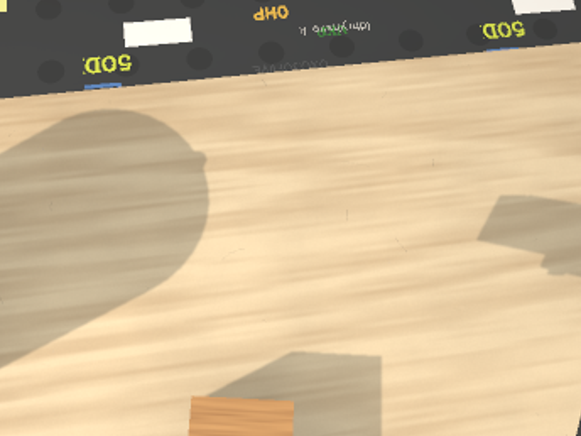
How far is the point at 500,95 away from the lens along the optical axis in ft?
0.977

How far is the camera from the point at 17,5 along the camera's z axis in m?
0.294

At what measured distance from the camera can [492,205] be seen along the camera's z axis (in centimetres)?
28.0

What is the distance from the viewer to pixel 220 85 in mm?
287

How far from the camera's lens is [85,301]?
0.826ft

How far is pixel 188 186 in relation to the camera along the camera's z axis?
271 millimetres

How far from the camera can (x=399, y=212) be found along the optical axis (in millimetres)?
275

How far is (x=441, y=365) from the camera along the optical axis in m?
0.256
